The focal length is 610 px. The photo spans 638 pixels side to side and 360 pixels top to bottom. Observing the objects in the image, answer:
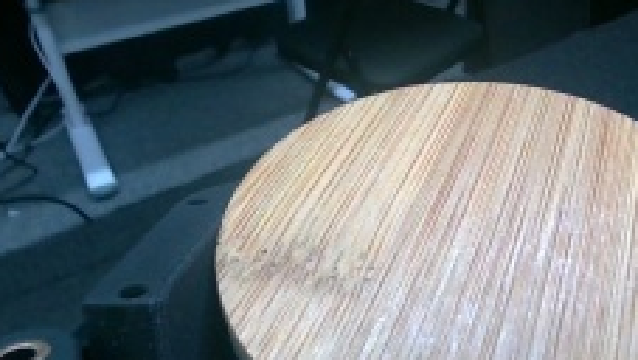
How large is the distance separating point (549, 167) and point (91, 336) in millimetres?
63

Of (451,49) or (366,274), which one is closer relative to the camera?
(366,274)

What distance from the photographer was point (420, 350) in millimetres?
65

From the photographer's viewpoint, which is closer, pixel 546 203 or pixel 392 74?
pixel 546 203

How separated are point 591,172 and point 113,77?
7.183 ft

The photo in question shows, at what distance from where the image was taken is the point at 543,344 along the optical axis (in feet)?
0.206

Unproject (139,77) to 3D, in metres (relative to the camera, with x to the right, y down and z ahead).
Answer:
(-0.595, -0.347, 2.164)

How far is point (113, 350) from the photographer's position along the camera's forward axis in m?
0.074

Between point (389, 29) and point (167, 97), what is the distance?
3.436ft

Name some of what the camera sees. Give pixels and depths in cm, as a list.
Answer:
- bamboo lid [482, 268]: 7.2 cm

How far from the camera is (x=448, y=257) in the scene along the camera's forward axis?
74 mm

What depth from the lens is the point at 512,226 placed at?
7.7 cm

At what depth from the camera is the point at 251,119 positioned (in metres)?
1.920

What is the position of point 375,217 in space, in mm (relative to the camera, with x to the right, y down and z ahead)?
(8, 5, 81)

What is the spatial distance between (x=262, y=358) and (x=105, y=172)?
174.7cm

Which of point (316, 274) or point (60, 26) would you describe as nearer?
point (316, 274)

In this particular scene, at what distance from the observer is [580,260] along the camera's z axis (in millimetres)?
71

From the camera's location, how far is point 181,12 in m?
1.880
